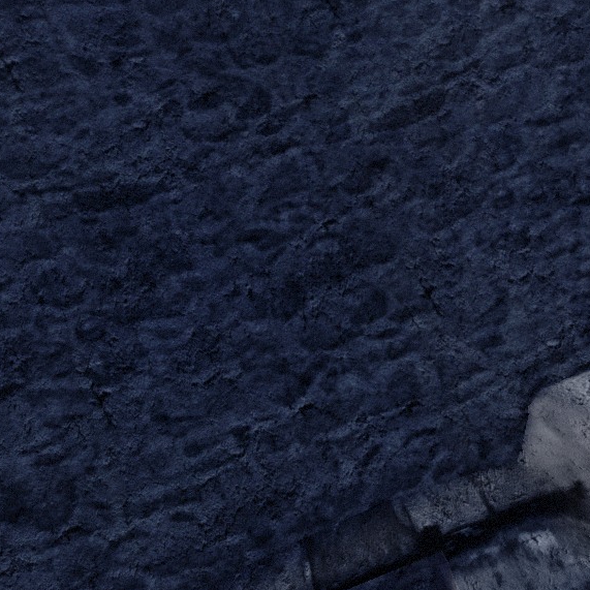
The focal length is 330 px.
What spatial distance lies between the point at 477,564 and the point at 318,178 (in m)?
2.25

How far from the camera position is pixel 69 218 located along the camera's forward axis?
72.3 inches

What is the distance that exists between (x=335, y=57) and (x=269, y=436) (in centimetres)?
225

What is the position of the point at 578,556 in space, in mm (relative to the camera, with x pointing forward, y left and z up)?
(1611, -1403, -1293)

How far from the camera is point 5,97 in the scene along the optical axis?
1862mm

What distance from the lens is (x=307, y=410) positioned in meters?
1.86

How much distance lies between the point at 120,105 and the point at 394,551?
9.34 ft

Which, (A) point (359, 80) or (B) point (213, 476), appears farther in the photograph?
(A) point (359, 80)

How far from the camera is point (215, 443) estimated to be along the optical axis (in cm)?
180

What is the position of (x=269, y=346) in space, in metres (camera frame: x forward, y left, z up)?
(1.87, 0.14, -0.29)

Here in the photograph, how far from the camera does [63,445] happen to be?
1.74m

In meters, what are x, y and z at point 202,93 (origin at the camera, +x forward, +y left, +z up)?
(1.95, 0.55, 1.19)

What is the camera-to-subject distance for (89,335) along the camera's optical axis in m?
1.79

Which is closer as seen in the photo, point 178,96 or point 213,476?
point 213,476

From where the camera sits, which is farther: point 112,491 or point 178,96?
point 178,96

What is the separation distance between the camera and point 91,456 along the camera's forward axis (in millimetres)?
1746

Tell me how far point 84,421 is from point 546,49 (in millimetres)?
3386

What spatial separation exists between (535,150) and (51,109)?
280 centimetres

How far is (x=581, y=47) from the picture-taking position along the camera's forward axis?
1.94 m

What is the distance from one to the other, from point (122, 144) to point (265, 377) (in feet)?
5.08

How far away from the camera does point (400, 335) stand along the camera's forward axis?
74.4 inches
